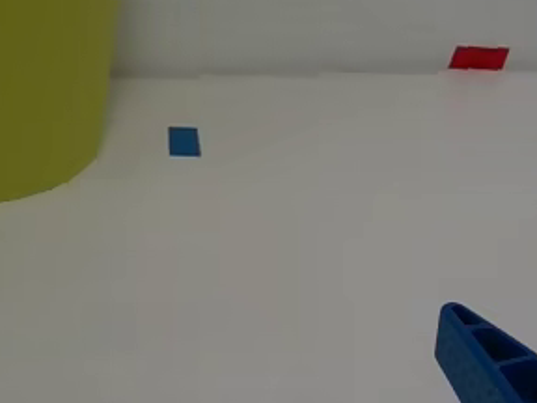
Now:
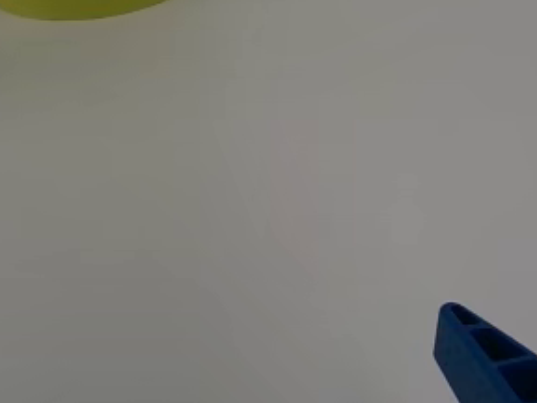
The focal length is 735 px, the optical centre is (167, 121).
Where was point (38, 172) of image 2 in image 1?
out of view
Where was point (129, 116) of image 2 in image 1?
out of view
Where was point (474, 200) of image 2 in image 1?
out of view
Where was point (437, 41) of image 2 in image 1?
[405, 273]
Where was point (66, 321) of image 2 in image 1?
out of view
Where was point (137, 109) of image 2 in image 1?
out of view
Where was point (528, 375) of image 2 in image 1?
on the gripper
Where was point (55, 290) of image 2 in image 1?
out of view
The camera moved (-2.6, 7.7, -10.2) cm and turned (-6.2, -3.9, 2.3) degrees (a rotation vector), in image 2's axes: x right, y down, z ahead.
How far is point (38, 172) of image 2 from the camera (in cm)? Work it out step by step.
Match in image 1: out of view, so can't triangulate
Estimated depth: about 35.0 cm
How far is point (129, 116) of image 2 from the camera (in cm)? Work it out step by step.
Match in image 1: out of view, so can't triangulate
Estimated depth: about 38.9 cm
